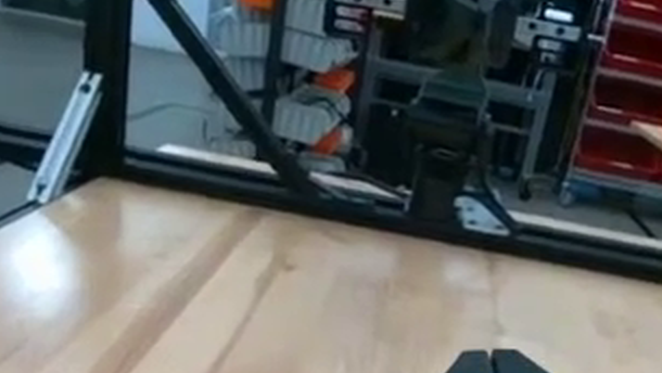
The distance between the lens and pixel <552, 207> is 160.9 inches.
Measured from the camera, pixel <415, 248> is 28.0 inches away.
In this photo, of pixel <242, 183> and pixel <535, 42>, the more distant one is pixel <242, 183>.
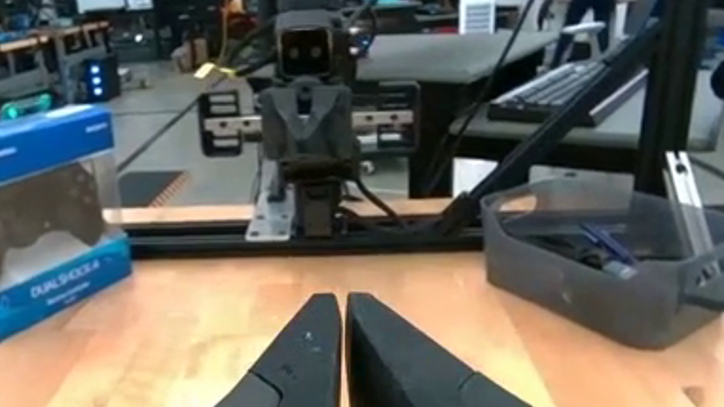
The distance between the lens and pixel <400, 353> is 3.2 inches.
Measured from the camera, pixel <44, 65> is 204.7 inches away.
In this photo, of pixel <40, 356> and pixel <645, 167>, the more distant one is pixel <645, 167>.
